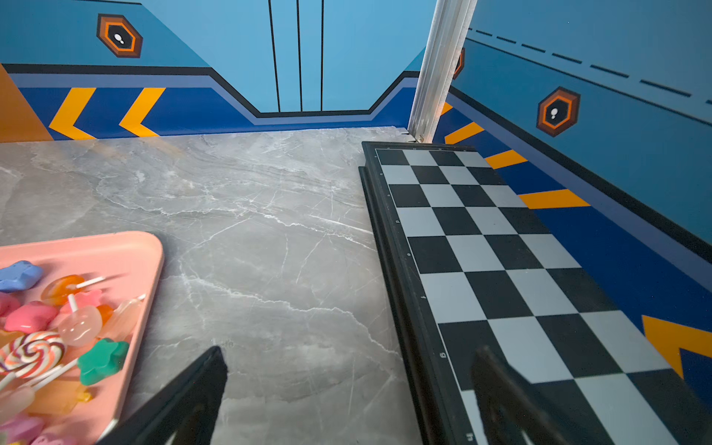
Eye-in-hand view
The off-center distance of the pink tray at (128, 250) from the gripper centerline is nineteen centimetres left.
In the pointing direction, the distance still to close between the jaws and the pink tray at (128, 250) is twelve centimetres.
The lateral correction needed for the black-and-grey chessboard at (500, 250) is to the right.
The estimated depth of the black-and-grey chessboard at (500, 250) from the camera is twenty-one centimetres.
